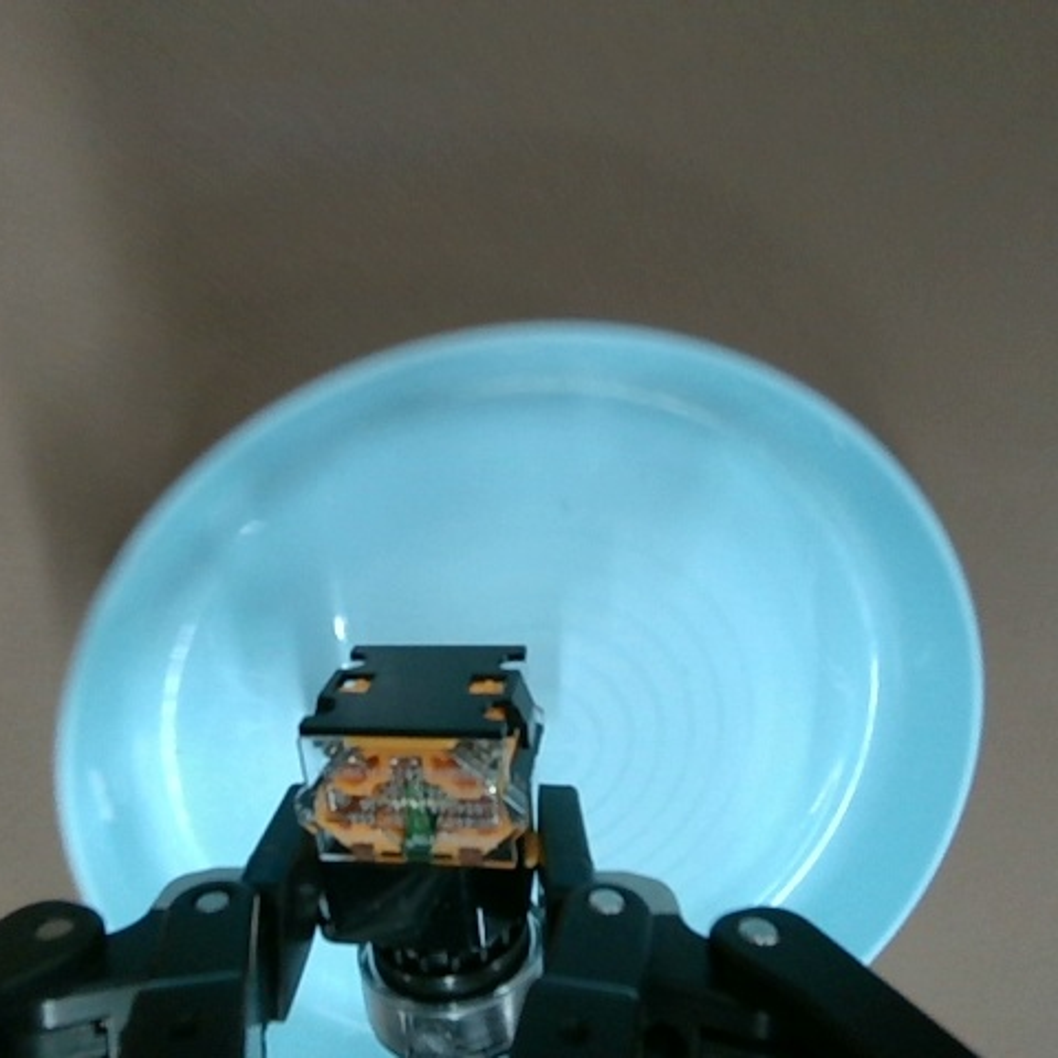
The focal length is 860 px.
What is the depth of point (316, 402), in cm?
14.5
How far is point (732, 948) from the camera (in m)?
0.106
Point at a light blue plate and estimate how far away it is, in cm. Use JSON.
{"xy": [728, 585], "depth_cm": 17.4}
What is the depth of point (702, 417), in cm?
15.5
